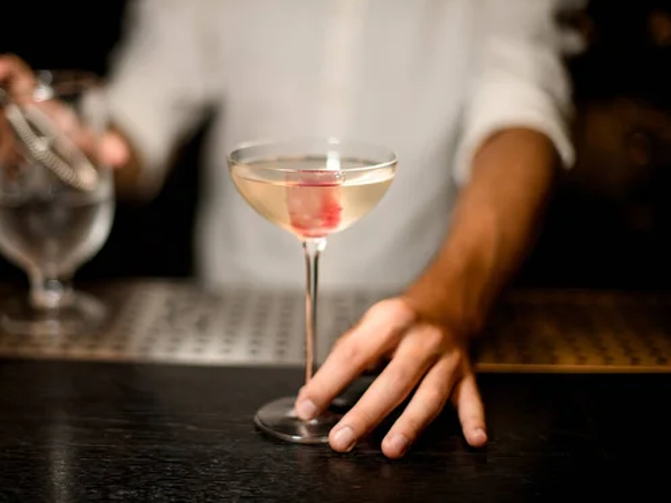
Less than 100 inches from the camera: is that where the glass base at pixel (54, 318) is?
Yes
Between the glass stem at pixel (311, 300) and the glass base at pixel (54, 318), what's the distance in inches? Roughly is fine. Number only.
9
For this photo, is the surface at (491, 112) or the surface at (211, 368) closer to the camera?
surface at (211, 368)
